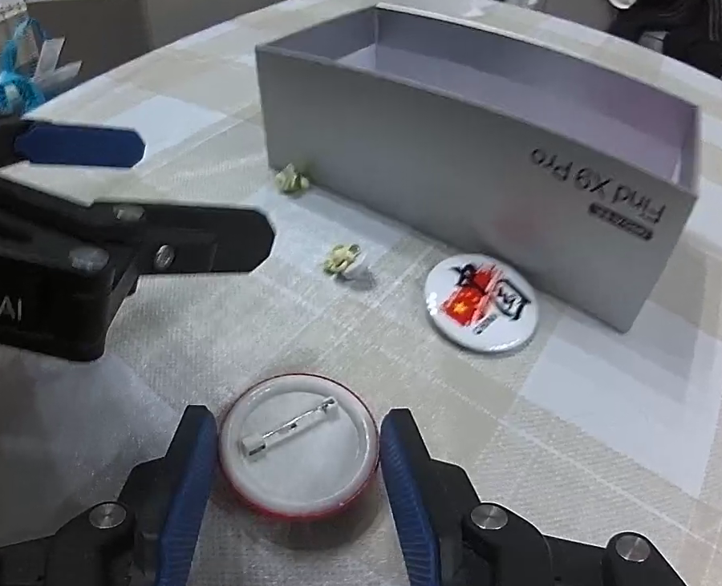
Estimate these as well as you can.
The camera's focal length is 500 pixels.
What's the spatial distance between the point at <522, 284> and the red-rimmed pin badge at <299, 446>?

4.1in

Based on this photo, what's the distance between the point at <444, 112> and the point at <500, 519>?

5.2in

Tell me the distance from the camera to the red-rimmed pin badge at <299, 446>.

4.7in

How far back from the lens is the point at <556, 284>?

6.9in

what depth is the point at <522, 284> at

7.0in

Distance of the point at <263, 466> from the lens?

4.5in

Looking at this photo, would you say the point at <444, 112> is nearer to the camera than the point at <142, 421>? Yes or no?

no

